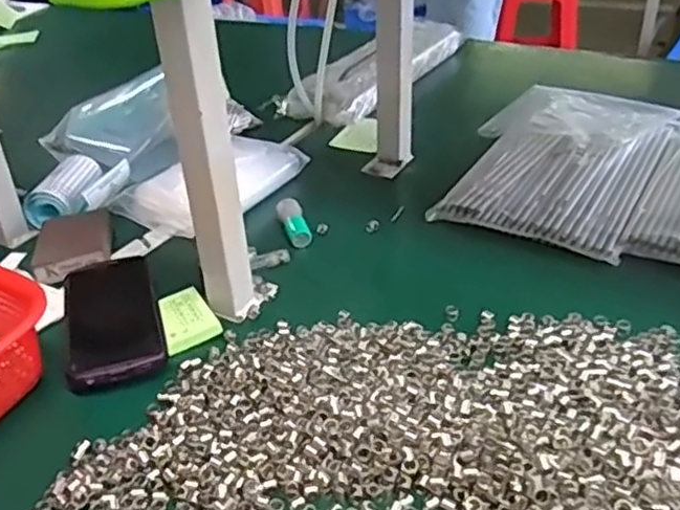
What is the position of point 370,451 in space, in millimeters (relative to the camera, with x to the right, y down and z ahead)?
(20, 128, 467)

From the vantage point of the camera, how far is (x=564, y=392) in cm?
52.6

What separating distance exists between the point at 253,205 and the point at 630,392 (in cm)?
43.6

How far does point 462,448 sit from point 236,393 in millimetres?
166

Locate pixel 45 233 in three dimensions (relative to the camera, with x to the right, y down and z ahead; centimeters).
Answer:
(-30.6, -2.3, 73.4)

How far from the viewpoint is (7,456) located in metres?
0.51

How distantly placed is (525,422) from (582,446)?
39mm

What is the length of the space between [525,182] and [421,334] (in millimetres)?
271

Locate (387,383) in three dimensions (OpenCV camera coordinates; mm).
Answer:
(34, 93, 521)

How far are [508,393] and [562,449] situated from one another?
74 millimetres

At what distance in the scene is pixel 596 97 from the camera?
95.5 centimetres

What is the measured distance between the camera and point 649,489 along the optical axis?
42.6 cm

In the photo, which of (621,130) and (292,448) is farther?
(621,130)

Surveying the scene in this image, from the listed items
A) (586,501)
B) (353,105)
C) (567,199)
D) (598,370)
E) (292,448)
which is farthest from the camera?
(353,105)

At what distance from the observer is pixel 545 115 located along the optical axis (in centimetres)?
89.5

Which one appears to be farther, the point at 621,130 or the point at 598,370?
the point at 621,130

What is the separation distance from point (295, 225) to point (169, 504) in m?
0.33

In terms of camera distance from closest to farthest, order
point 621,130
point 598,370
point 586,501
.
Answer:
point 586,501 → point 598,370 → point 621,130

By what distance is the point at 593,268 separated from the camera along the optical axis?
678mm

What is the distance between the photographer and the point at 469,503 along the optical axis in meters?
0.44

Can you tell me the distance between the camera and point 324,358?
0.55 meters

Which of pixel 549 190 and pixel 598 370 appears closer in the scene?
pixel 598 370

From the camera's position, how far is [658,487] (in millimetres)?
427
